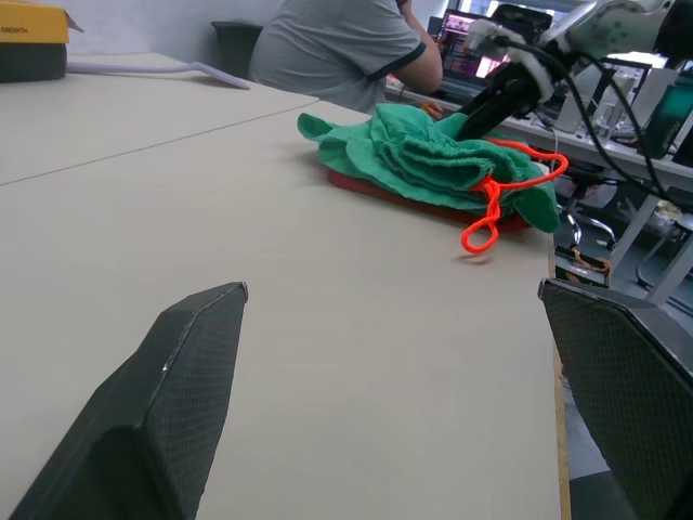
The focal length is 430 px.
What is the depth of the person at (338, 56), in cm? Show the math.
Real size ≈ 45.7 cm
Opposite edges: (251, 56), (440, 56)
Size in pixels = 440 - 251 = 189 px
Depth = focal length * real size / size in pixels = 430 * 45.7 / 189 = 104.0 cm
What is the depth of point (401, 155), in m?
0.395
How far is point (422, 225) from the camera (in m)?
0.367
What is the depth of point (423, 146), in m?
0.375
